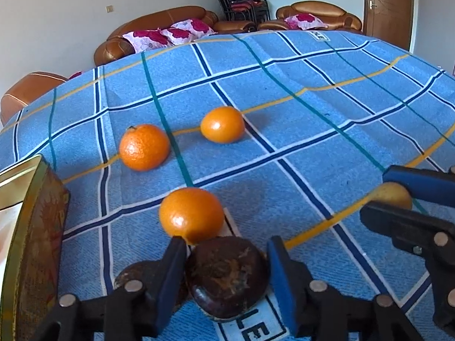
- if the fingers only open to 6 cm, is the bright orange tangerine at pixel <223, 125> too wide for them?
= No.
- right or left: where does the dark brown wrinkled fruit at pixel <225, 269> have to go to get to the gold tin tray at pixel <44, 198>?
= left
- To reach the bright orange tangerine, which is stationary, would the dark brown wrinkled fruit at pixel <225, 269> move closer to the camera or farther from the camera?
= farther
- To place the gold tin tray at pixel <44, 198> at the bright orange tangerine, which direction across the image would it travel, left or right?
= right
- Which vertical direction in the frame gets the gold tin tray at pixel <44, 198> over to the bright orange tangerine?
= up
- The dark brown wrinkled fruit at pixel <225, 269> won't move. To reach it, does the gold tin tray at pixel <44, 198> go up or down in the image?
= down
